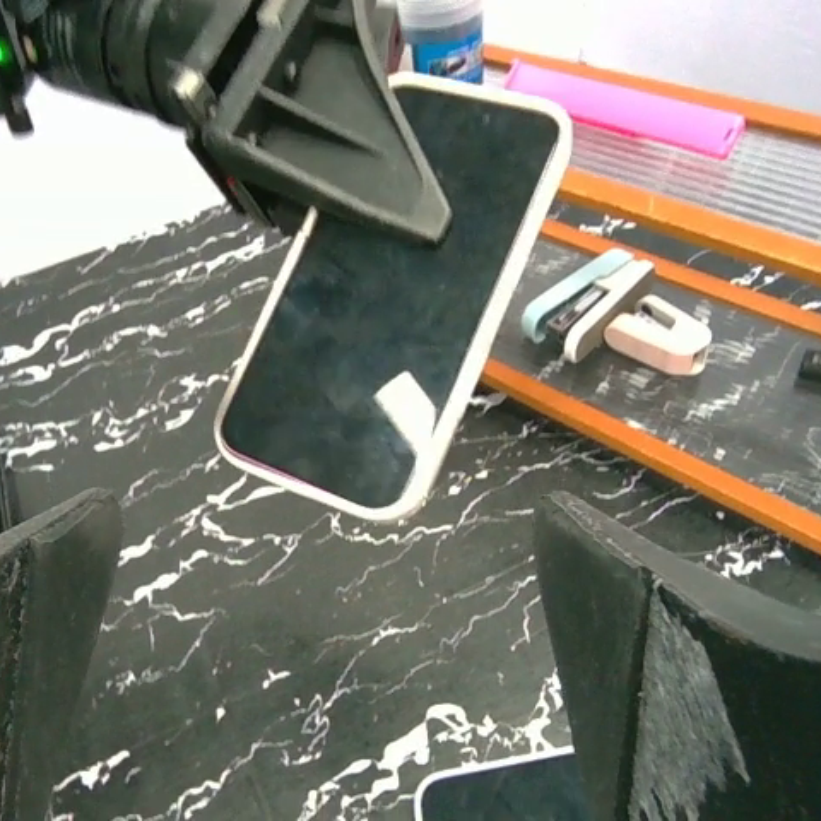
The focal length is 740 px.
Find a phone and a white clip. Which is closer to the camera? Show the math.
Phone: pixel (368, 349), depth ≈ 23.6 cm
White clip: pixel (655, 334), depth ≈ 50.2 cm
Depths: 23.6 < 50.2
Closer: phone
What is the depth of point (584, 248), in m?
0.61
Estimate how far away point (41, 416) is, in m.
0.59
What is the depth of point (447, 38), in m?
0.49
